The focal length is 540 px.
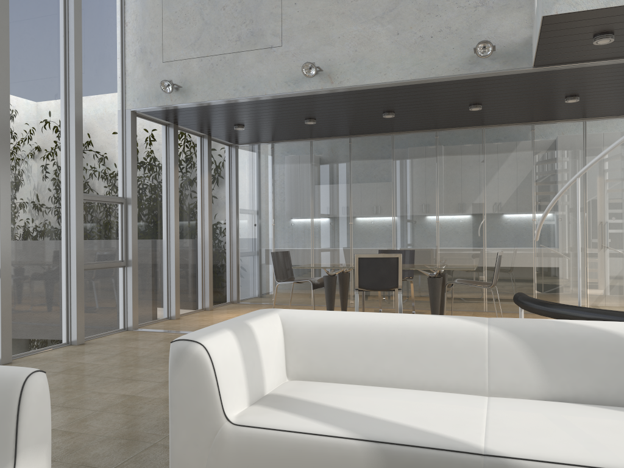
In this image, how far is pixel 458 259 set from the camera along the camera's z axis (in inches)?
314

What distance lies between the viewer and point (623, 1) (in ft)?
12.2

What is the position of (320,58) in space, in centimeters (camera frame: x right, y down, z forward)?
(9, -188, 578)

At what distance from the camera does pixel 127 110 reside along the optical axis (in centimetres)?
660

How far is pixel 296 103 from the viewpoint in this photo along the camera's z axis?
636cm

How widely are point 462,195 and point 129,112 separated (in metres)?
4.74

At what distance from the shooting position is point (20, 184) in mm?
5198

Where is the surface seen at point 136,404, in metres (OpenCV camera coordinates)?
(-1.19, 1.16, 3.66)

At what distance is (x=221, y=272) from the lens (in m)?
8.90

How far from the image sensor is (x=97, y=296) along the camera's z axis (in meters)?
6.17

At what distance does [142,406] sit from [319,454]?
195cm

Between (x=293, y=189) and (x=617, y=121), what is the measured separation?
4.75 metres

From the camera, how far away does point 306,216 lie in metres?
8.78

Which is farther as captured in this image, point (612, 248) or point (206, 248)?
point (206, 248)

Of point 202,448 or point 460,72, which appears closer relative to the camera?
point 202,448

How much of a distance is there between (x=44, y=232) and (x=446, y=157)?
215 inches

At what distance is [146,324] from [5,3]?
3.92m

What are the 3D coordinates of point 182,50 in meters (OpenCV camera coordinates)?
(-1.52, -2.15, 6.34)

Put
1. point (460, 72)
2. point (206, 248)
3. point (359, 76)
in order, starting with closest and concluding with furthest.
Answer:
1. point (460, 72)
2. point (359, 76)
3. point (206, 248)

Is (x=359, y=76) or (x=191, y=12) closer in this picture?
(x=359, y=76)

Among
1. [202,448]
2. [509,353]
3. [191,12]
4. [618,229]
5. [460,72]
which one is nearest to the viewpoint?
[202,448]

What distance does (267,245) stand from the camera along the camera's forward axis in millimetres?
8968

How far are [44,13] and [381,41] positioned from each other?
345 centimetres
